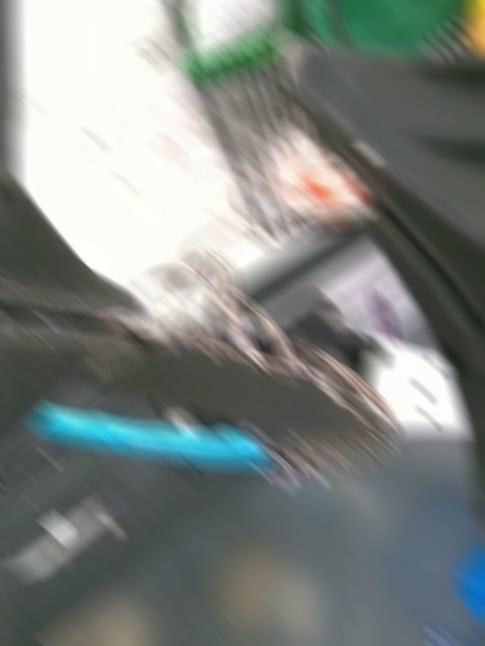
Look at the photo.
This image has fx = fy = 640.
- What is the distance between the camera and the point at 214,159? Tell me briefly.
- It's about 55.8 cm away.
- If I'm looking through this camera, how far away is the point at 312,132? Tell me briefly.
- Its depth is about 15.4 cm.
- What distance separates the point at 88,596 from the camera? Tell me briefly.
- The point at 88,596 sits about 48.8 cm away.
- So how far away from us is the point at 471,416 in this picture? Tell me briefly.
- I'd estimate 14.5 cm.
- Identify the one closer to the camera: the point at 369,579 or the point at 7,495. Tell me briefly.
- The point at 7,495, by the look of it.
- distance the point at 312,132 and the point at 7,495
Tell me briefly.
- About 40.0 cm apart.
